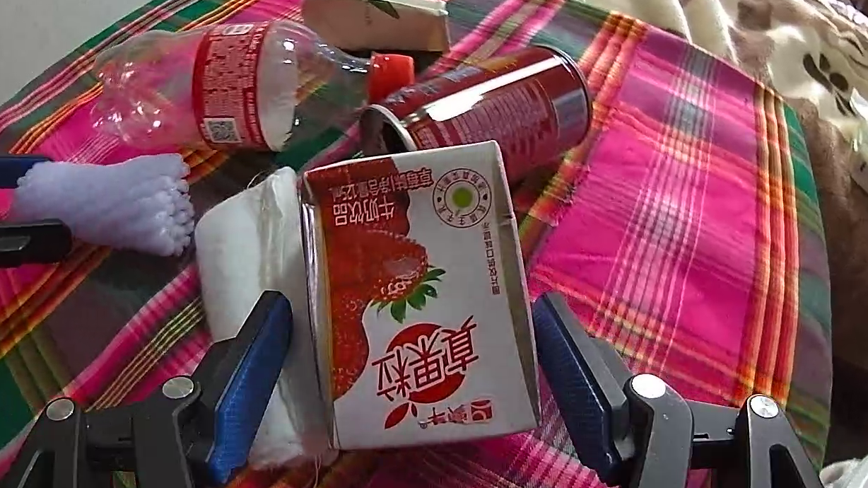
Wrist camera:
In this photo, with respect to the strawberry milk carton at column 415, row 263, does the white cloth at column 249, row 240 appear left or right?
left
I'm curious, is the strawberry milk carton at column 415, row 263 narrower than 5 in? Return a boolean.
true
